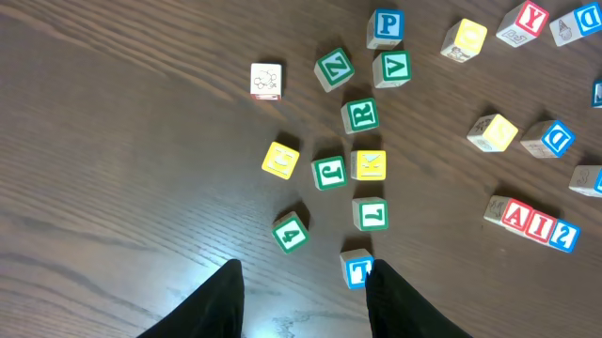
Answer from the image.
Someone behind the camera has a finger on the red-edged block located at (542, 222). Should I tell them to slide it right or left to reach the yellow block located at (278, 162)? left
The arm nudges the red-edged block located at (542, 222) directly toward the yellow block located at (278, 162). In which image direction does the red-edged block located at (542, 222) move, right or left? left
